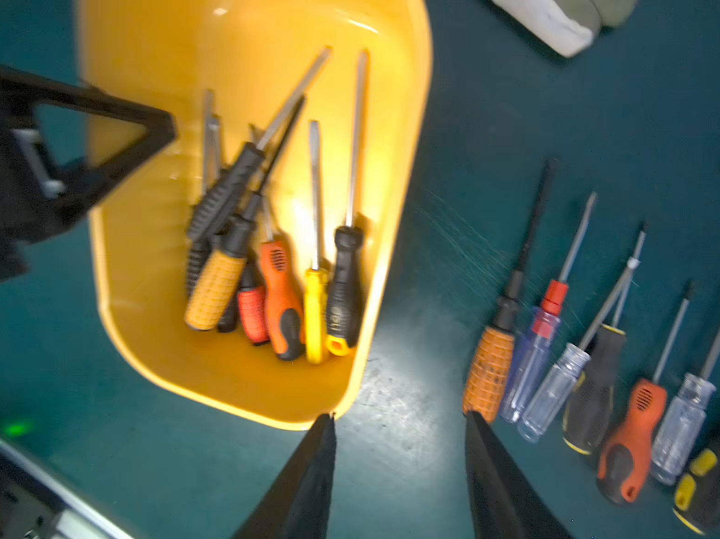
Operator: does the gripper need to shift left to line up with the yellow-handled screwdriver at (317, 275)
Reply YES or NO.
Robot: YES.
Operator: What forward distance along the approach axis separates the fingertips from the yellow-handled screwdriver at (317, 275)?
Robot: 13.2 cm.
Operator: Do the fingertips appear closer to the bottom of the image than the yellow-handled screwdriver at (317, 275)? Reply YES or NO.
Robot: YES.
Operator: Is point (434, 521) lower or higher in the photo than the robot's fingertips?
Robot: Lower.
